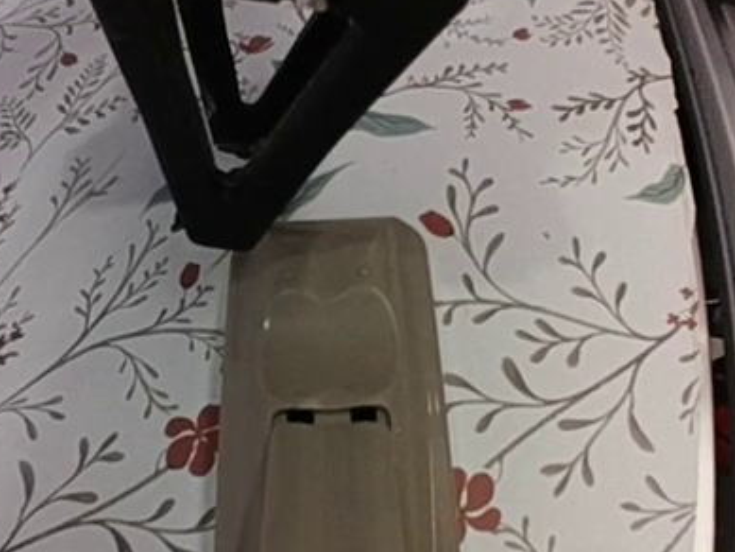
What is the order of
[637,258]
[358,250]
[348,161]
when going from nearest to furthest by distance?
[358,250] → [637,258] → [348,161]

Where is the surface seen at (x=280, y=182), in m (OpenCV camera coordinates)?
(-0.017, -0.019, 0.128)

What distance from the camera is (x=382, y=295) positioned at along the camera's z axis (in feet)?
0.472

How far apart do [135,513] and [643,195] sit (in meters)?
0.169

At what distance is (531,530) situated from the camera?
133 millimetres

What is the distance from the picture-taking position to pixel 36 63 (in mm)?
236

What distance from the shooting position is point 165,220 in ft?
0.606

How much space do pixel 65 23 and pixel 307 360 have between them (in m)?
0.215

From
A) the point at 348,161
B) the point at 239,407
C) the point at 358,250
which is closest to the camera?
the point at 239,407

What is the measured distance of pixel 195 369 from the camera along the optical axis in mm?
157

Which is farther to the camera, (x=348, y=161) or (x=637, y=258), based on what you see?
(x=348, y=161)

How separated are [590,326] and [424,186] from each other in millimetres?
64

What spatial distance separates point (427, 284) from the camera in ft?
0.500

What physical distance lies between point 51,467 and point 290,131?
0.100 metres

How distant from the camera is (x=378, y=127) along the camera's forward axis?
0.670ft

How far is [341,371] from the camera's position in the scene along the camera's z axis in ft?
0.434

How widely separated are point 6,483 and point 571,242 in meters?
0.165

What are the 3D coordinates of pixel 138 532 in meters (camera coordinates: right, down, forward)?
(-0.052, 0.058, 0.133)

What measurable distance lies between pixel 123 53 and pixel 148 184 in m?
0.095

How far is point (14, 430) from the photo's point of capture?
5.78 inches

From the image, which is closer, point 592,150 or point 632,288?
point 632,288

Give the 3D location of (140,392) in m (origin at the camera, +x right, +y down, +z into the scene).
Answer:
(-0.057, 0.029, 0.153)

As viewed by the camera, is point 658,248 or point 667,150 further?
point 667,150
